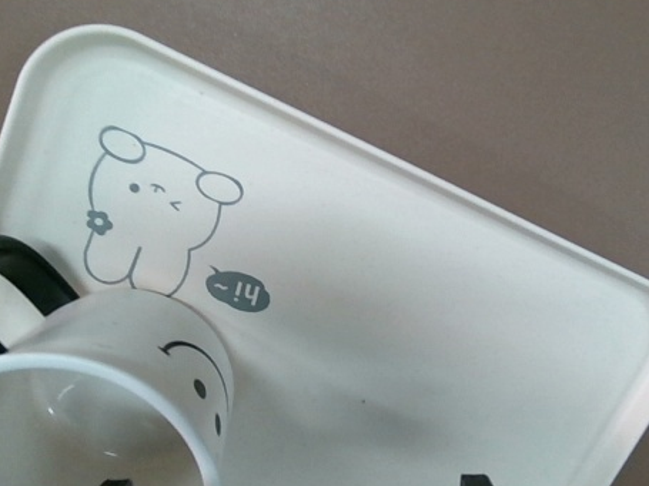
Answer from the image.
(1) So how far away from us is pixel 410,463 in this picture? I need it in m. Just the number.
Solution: 0.259
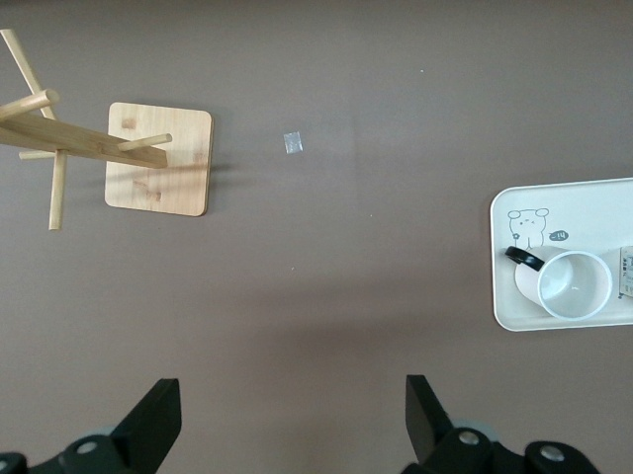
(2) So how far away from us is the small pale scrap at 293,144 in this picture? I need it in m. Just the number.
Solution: 0.580
